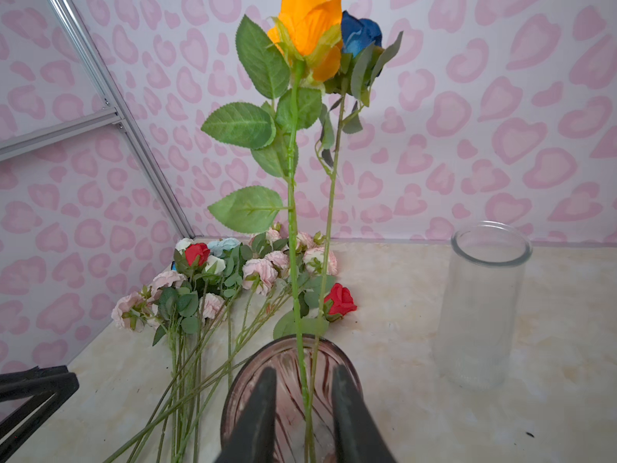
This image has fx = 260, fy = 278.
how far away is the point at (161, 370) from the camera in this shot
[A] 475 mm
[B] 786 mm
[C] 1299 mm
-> [A]
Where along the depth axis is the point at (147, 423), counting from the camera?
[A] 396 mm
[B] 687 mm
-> [A]
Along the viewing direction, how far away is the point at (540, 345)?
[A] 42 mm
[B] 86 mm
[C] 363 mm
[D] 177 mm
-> [C]
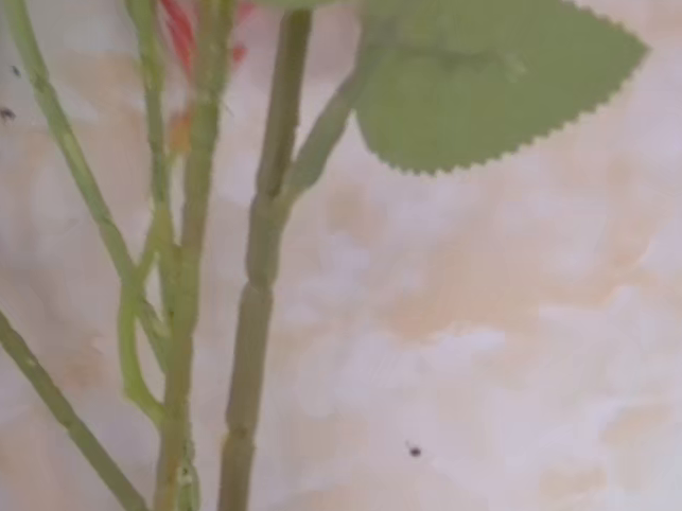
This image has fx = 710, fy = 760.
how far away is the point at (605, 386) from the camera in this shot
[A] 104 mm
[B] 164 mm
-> [B]
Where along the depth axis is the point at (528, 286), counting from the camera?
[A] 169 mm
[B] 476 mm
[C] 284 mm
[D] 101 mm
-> [A]
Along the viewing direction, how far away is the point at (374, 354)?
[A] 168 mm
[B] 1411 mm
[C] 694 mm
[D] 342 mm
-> [A]
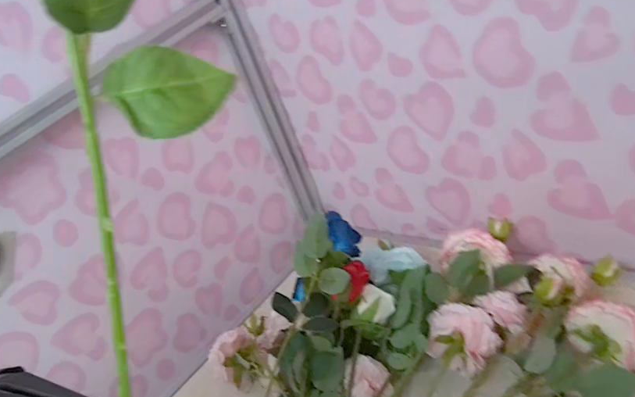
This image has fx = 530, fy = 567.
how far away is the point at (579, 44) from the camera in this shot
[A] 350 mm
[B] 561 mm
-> [B]
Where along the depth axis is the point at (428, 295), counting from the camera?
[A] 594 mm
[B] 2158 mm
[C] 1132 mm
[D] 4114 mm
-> [A]
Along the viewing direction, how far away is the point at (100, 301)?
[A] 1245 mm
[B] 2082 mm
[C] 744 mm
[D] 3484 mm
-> [C]
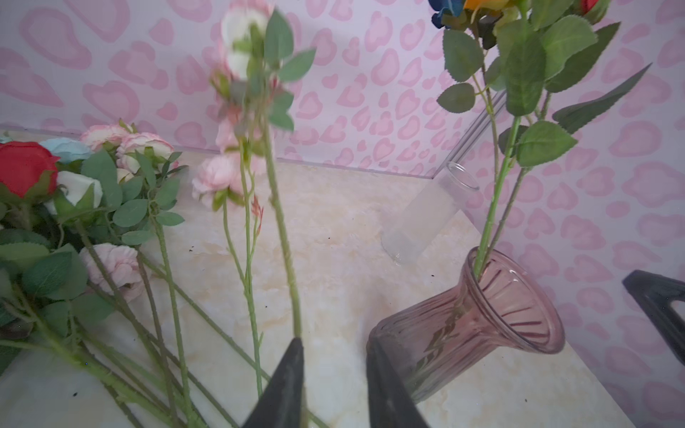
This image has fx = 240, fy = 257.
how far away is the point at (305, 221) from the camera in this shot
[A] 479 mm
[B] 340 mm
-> [A]
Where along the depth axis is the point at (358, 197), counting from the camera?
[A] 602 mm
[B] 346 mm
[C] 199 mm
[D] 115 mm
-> [A]
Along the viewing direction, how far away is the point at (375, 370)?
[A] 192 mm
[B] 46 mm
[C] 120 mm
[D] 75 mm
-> [D]
